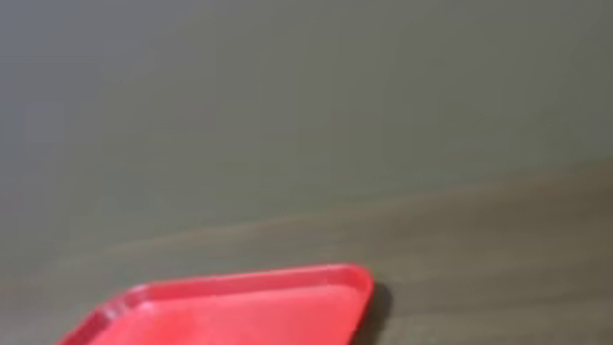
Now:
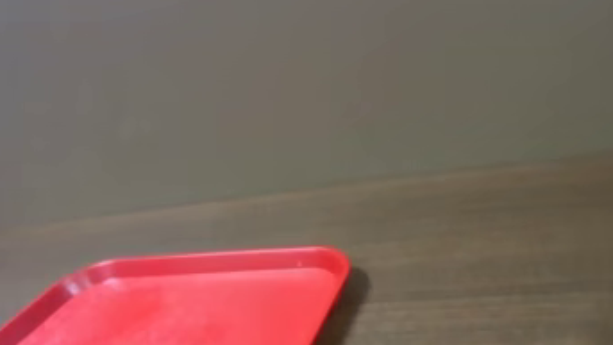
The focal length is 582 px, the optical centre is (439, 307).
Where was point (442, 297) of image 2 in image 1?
[463, 310]
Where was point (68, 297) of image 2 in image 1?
[107, 323]
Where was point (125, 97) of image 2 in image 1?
[150, 126]
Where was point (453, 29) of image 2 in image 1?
[462, 46]
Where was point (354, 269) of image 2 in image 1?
[378, 284]
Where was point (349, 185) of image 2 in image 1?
[367, 200]
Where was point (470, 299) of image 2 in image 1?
[491, 311]
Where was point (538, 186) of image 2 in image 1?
[552, 195]
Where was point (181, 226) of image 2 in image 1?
[208, 247]
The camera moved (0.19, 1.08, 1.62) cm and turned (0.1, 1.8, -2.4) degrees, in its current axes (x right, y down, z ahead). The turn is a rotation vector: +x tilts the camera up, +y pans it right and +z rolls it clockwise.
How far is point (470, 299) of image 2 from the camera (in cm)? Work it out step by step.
Same point in image 1: (491, 311)
Lens distortion: small
With the camera's turn undone = (491, 311) rotated by (-0.1, -1.8, 2.4) degrees = (472, 314)
Disparity in y = 314 - 299 = 15 px
Pixels from centre = 314 - 307 = 7 px
Depth = (focal length × move down - pixels from centre × move ahead) / disparity = (582 × 1.08 - 7 × 1.62) / 15 = (628.56 - 11.34) / 15 = 617.22 / 15 = 41.1 cm
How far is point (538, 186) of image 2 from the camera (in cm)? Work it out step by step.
Same point in image 1: (552, 195)
Lens distortion: small
With the camera's turn undone = (552, 195) rotated by (-0.1, -1.8, 2.4) degrees = (538, 201)
Disparity in y = 201 - 186 = 15 px
Pixels from centre = 201 - 307 = -106 px
Depth = (focal length × move down - pixels from centre × move ahead) / disparity = (582 × 1.08 - (-106) × 1.62) / 15 = (628.56 - (-171.72)) / 15 = 800.28 / 15 = 53.4 cm
